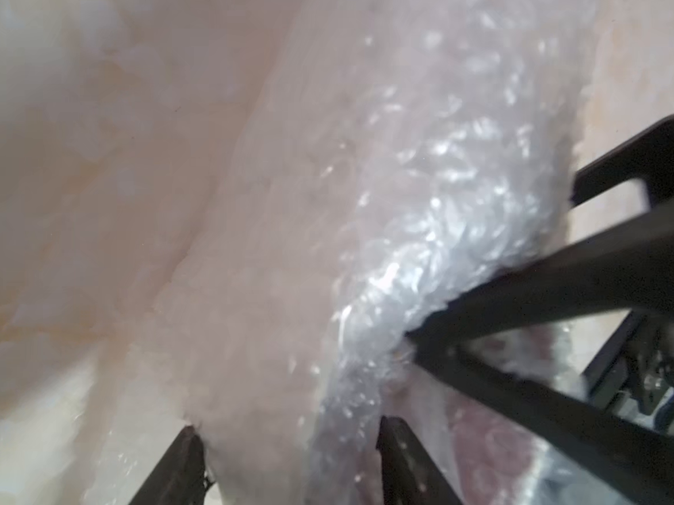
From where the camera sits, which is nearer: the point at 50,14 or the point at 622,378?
the point at 50,14

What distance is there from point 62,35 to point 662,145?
0.609 feet

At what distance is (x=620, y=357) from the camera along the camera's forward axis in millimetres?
332

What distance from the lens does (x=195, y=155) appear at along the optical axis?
12.2 cm

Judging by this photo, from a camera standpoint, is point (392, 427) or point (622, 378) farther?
point (622, 378)

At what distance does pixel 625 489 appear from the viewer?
9.7 centimetres

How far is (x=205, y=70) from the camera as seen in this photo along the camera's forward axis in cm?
11.9

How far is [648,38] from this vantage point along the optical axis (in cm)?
29.4

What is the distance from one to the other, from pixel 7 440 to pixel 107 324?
0.133ft

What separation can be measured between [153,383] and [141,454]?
24mm

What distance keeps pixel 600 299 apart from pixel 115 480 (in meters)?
0.15

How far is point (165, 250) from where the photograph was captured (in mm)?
121

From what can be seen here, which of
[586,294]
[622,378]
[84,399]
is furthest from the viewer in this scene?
[622,378]

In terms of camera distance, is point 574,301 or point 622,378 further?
point 622,378

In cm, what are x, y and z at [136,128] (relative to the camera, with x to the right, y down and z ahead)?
(-6.2, -3.6, 11.0)

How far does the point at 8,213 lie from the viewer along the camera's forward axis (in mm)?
94

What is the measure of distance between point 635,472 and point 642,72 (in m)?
0.30

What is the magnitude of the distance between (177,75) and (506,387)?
0.420 ft

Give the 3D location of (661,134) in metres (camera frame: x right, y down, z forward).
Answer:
(0.102, -0.036, 0.137)

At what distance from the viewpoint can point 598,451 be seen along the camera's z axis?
9.9cm

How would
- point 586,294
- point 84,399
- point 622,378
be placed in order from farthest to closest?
point 622,378
point 84,399
point 586,294

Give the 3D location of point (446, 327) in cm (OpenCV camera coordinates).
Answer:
(3.0, 1.9, 11.4)

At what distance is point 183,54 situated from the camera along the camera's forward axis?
114 mm
